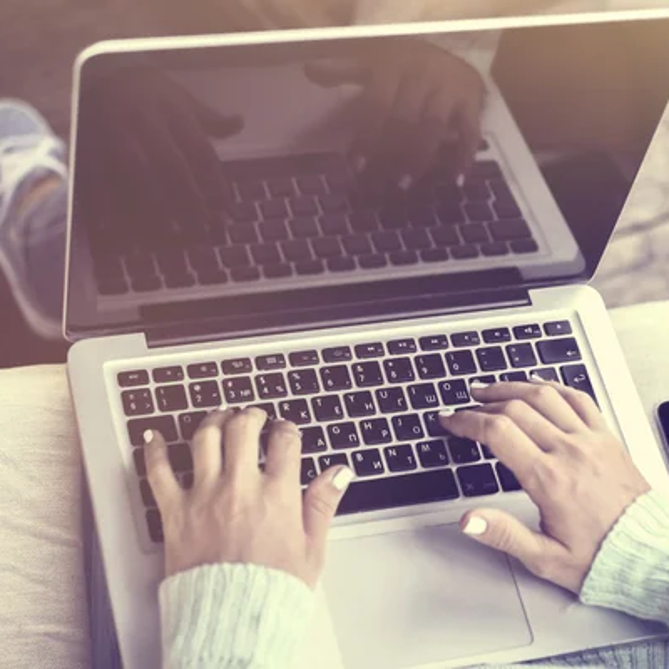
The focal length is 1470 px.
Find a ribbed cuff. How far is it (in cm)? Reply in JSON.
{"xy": [661, 564], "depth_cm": 82.1}
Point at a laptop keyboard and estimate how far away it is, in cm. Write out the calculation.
Position in the image: (358, 407)
Edge pixels: (127, 427), (592, 390)
Span in the image = √((592 − 127)² + (427 − 390)²) = 466 px
Physical span ≈ 26.9 cm
Depth = focal length × physical span / span in the image = 1470 × 26.9 / 466 = 84.9 cm
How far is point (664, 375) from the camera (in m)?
0.959
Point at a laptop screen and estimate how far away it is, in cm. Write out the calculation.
Position in the image: (357, 169)
Edge pixels: (71, 219), (663, 109)
Span in the image = √((663 − 71)² + (219 − 109)²) = 602 px
Physical span ≈ 32.6 cm
Depth = focal length × physical span / span in the image = 1470 × 32.6 / 602 = 79.6 cm
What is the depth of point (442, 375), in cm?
87.2
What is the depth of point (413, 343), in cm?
87.6
